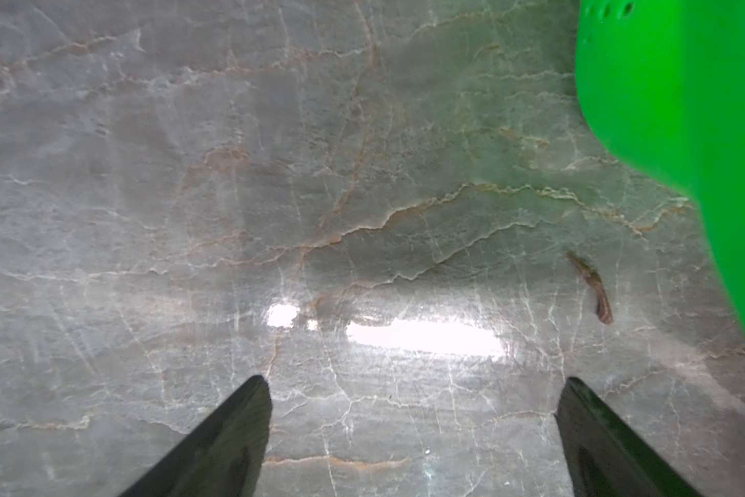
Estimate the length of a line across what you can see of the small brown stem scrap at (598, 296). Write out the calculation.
Physical size ~ 2.9 cm
Endpoints: (579, 257), (611, 322)
Size in pixels = sqrt((611 - 579)**2 + (322 - 257)**2) = 72 px
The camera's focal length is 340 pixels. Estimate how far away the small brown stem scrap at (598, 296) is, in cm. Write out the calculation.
Distance from the camera = focal length * physical size / size in pixels = 340 * 2.9 / 72 = 13.7 cm
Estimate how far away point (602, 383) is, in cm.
14.1
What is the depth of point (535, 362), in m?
0.137
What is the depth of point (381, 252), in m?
0.124
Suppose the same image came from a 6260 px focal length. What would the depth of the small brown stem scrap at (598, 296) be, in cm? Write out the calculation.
Distance from the camera = focal length * physical size / size in pixels = 6260 * 2.9 / 72 = 252.1 cm
